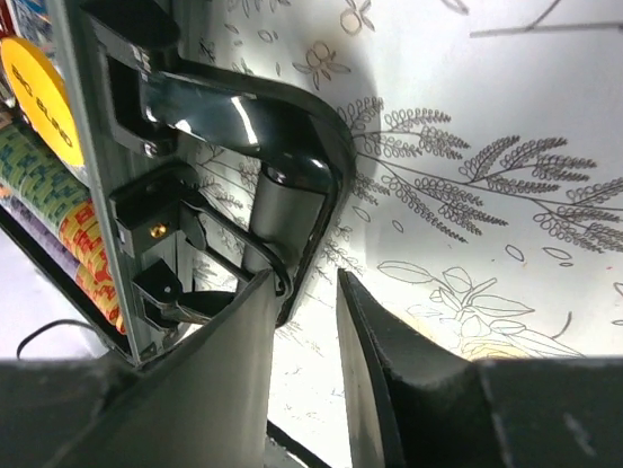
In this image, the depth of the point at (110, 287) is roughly 9 in.
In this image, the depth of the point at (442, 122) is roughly 4 in.
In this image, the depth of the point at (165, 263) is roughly 7 in.
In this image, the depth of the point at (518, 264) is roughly 5 in.
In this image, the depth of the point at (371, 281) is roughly 6 in.
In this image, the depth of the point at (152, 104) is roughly 4 in.
